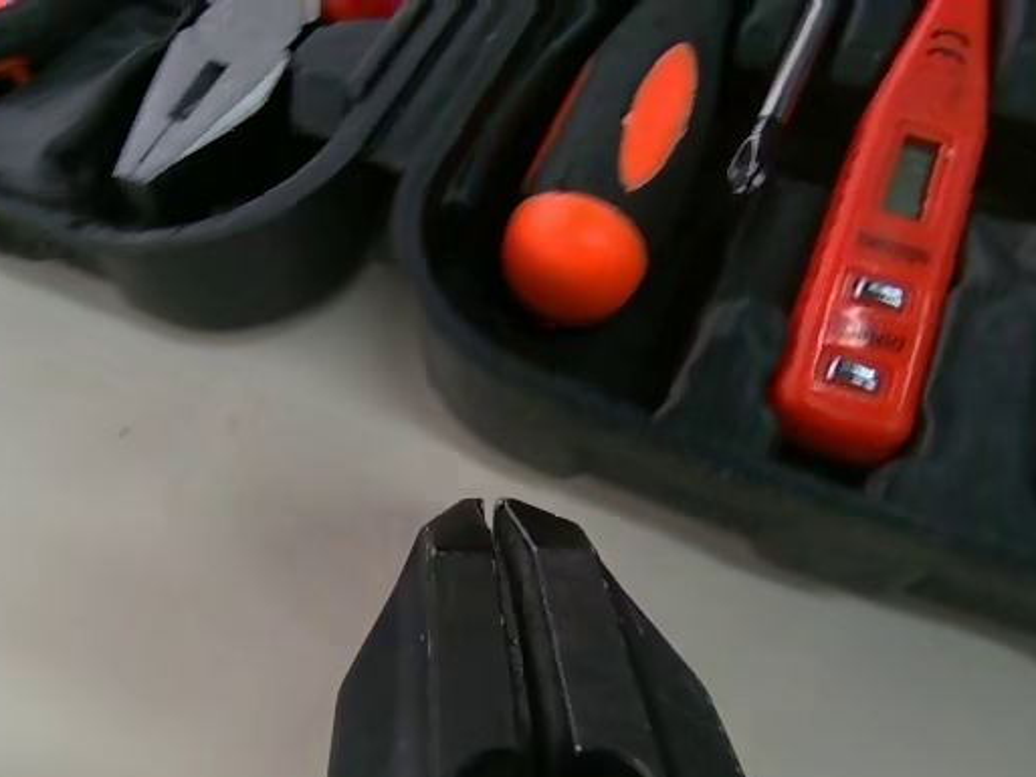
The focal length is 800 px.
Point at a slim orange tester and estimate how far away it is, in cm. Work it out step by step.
Location: (883, 245)
Endpoints: (826, 208), (959, 241)
Span in the image = sqrt((959 - 826)^2 + (241 - 208)^2) = 137 px
Real span: about 1.8 cm
Distance from the camera = focal length * real span / span in the image = 800 * 1.8 / 137 = 10.5 cm
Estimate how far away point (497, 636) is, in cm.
6.7
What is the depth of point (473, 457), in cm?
12.2
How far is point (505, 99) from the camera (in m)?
0.12
